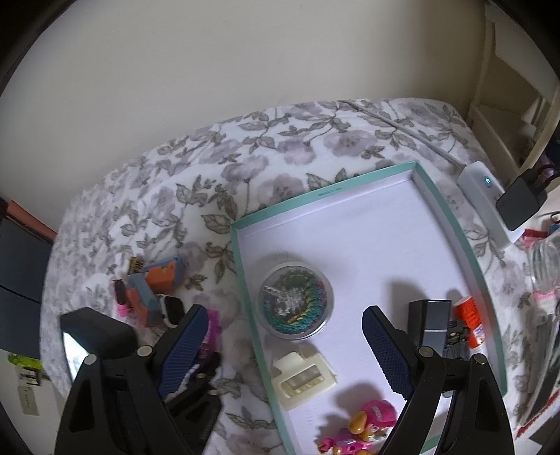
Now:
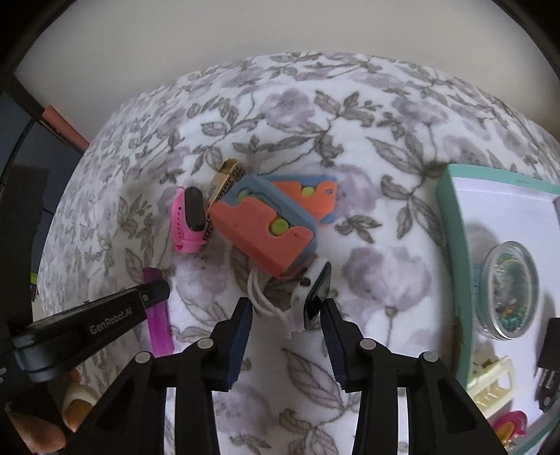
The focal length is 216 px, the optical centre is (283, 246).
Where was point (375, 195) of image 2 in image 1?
[203, 258]
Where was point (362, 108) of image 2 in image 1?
[202, 189]
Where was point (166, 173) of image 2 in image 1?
[108, 268]
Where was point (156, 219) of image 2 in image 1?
[109, 299]
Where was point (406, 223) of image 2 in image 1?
[220, 272]
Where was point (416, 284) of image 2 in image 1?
[230, 309]
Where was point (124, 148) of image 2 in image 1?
[81, 247]
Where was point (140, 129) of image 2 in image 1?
[88, 230]
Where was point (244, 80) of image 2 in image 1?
[141, 180]
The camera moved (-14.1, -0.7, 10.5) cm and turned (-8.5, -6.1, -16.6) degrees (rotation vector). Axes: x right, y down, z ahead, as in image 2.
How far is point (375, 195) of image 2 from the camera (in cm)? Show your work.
Match in image 1: (203, 258)
Lens distortion: too large to triangulate
Depth ≈ 15.7 cm
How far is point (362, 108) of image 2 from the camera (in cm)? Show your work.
Match in image 1: (202, 189)
Lens distortion: too large to triangulate
Depth ≈ 18.7 cm
